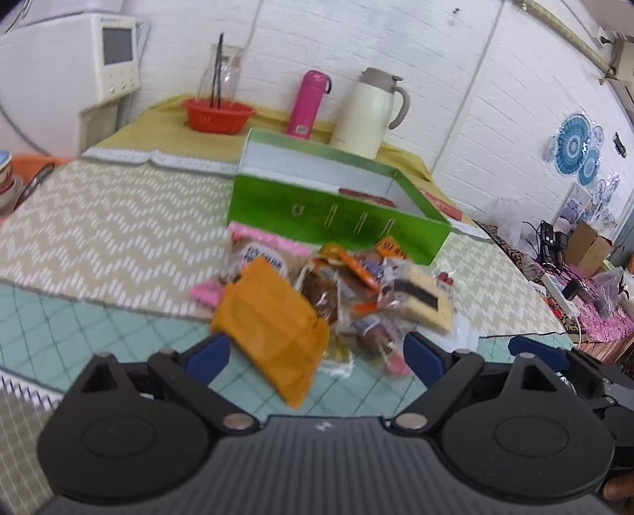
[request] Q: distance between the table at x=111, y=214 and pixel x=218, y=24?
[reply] 62.5 cm
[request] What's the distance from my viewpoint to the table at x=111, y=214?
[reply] 26.2 cm
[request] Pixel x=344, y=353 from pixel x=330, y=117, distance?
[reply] 72.3 cm
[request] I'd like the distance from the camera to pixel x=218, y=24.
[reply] 53.4 cm
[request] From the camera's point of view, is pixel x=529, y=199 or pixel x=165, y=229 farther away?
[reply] Pixel x=529, y=199
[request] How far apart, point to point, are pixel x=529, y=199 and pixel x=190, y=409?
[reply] 141.0 cm
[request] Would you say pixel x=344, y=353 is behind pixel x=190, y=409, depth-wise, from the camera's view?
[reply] Yes
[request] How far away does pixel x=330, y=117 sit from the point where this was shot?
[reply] 76.3 cm
